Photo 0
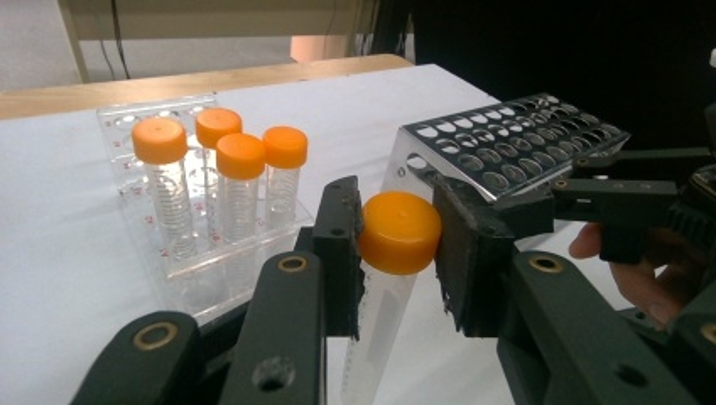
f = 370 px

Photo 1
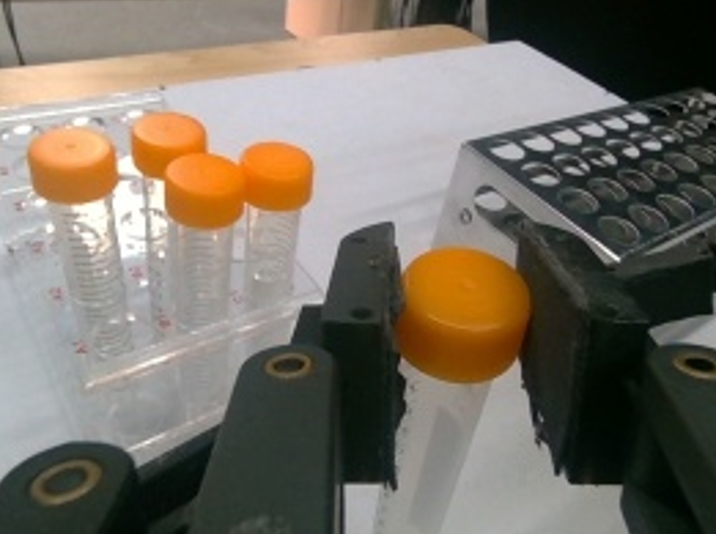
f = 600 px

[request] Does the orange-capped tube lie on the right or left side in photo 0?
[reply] left
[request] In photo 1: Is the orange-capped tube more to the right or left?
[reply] left
